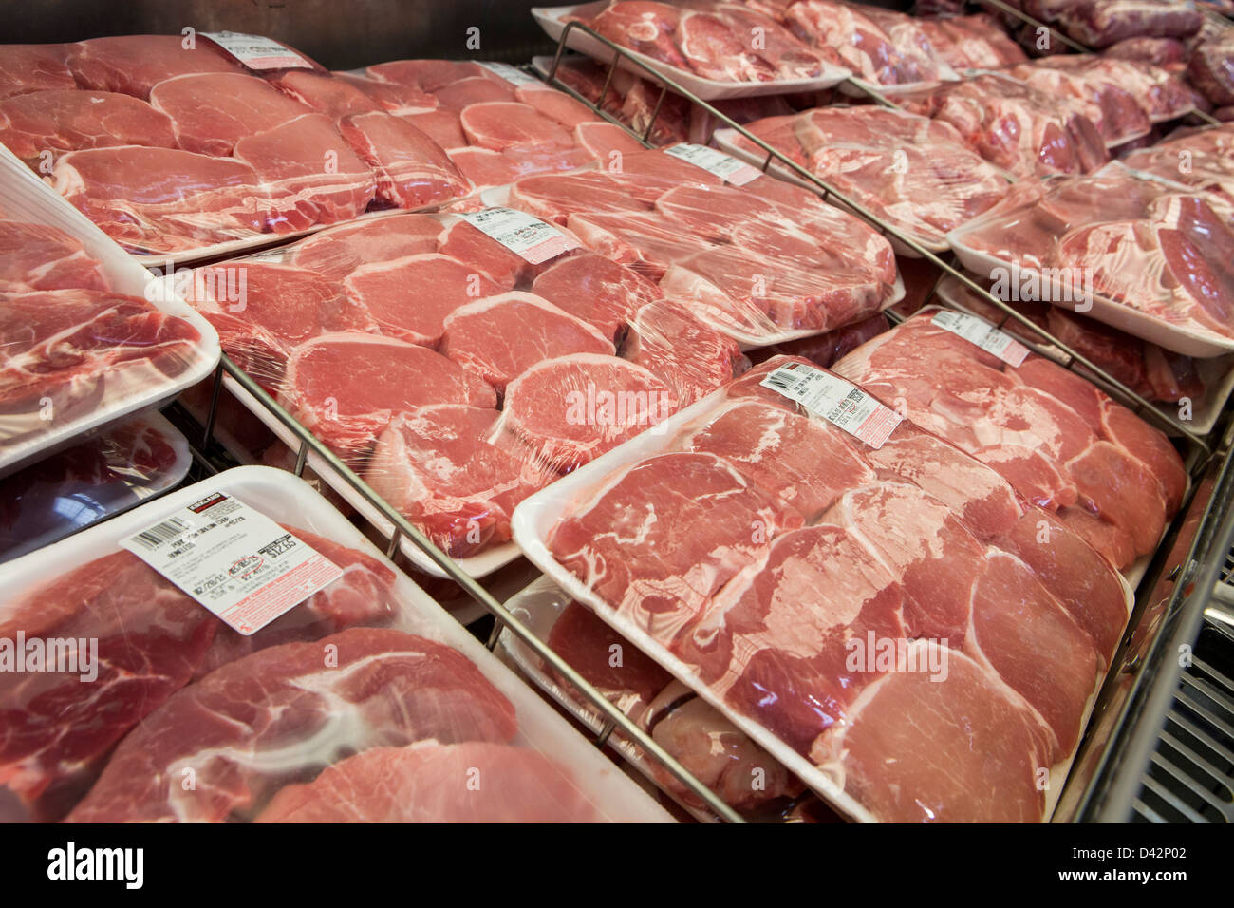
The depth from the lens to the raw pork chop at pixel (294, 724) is 45cm.
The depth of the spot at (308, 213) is 73cm.
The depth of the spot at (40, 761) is 42cm.
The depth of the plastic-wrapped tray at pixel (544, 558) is 54cm.
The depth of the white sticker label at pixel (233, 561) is 49cm.
